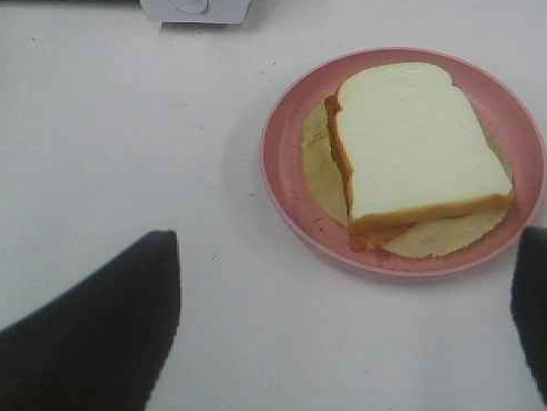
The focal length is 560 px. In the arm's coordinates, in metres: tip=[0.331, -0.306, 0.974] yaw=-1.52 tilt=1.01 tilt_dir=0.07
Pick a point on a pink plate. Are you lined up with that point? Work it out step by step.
Pink plate: at (285, 158)
Spot straight below the gripper: below the image
Error right in the image ≈ -0.045 m
Error up in the image ≈ 0.192 m
Image right, in the arm's axes = (cos(yaw), sin(yaw)) = (cos(-1.52), sin(-1.52)) = (0.051, -0.999)
Image up, in the arm's axes = (-sin(yaw), cos(yaw)) = (0.999, 0.051)
Move = error right × image right + error up × image up = -0.045 × (0.051, -0.999) + 0.192 × (0.999, 0.051) = (0.190, 0.055) m
New position = tip + move = (0.331, -0.306) + (0.190, 0.055) = (0.521, -0.251) m
Distance to move = √(0.190² + 0.055²) = 0.198 m
Lined up (within 0.02 m)? 0.198 ≥ 0.02, so no
